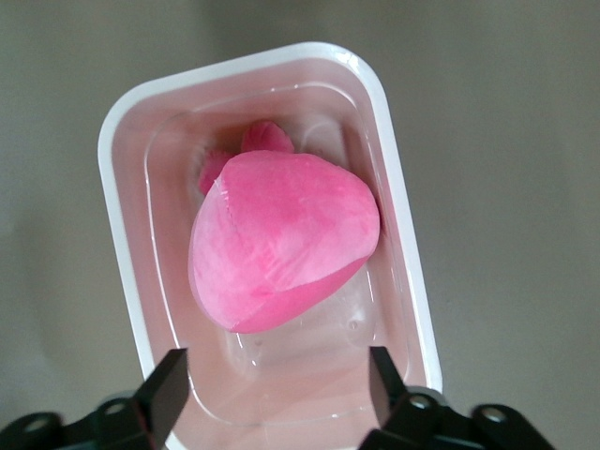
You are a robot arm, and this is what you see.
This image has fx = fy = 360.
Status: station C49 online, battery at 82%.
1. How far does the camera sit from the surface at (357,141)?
15.5 inches
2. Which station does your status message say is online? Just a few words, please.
Station C49
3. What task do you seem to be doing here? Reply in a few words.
Picking up or placing a plush toy
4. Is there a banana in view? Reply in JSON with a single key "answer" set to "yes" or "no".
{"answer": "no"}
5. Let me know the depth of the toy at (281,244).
10.3 inches
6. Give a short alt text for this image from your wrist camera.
Pink plush toy in a white-rimmed tub
